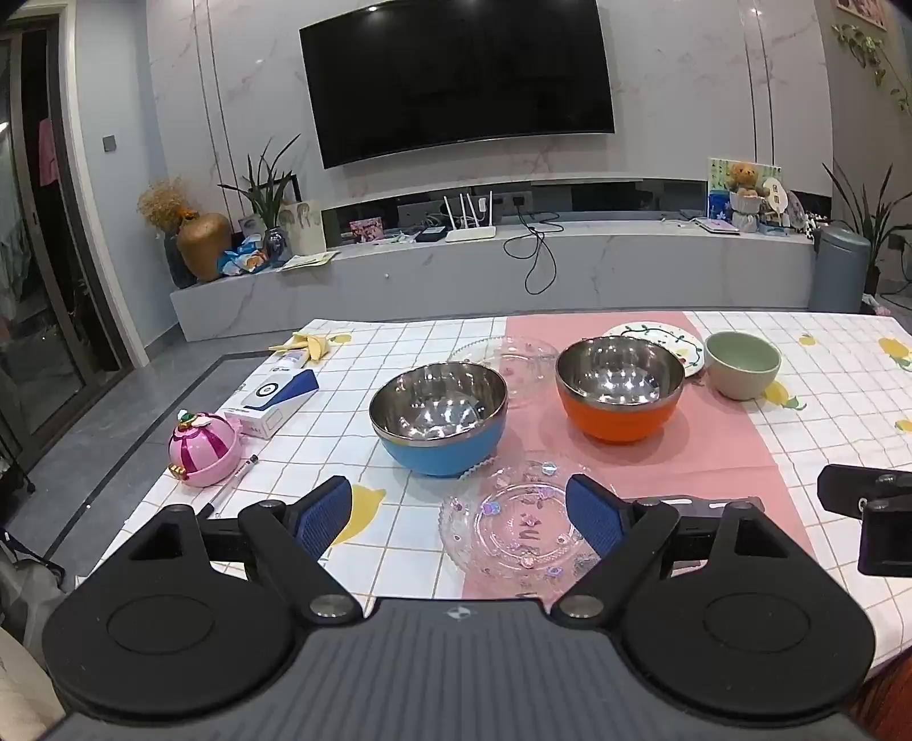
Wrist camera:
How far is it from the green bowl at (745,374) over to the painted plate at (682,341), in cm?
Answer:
15.3
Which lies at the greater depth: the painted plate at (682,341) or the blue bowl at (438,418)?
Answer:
painted plate
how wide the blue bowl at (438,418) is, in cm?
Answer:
12.2
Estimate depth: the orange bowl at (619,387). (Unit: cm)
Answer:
40.4
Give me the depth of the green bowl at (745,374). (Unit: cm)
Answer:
37.2
